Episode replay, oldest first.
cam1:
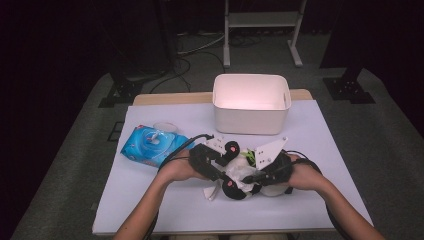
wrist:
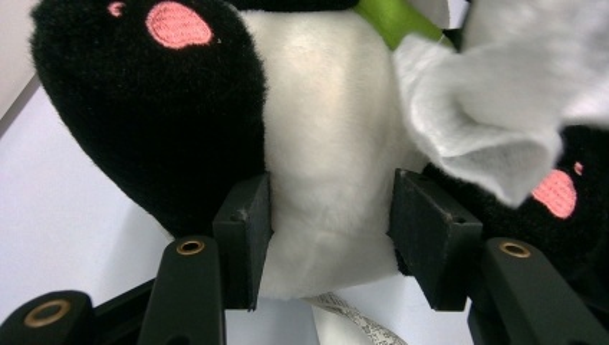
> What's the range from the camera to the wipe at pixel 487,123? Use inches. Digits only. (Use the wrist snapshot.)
3
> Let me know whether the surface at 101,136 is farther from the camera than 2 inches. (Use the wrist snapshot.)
yep
